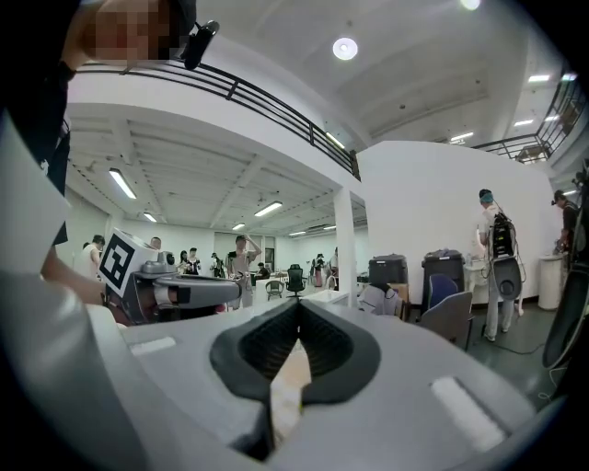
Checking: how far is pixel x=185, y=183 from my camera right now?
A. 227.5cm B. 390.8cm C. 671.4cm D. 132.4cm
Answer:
A. 227.5cm
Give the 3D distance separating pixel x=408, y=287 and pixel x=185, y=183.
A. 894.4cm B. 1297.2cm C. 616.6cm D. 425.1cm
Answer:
D. 425.1cm
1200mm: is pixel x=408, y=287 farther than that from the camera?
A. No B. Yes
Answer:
B. Yes
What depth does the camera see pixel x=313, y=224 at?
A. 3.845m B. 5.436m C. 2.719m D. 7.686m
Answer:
B. 5.436m
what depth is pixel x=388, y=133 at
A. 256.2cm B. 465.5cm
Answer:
B. 465.5cm
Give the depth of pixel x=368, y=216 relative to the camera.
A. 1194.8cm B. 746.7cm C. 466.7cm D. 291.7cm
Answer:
D. 291.7cm
